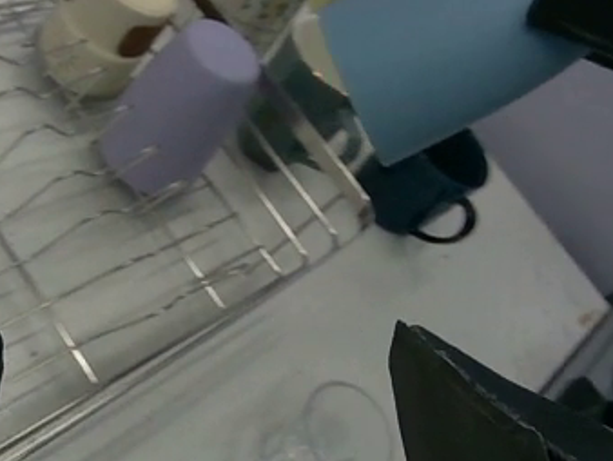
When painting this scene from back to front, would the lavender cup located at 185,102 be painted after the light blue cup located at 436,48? no
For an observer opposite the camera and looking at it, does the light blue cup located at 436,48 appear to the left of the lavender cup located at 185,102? yes
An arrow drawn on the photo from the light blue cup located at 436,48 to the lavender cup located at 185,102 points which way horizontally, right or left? left
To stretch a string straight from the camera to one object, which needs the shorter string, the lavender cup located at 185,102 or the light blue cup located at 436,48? the light blue cup
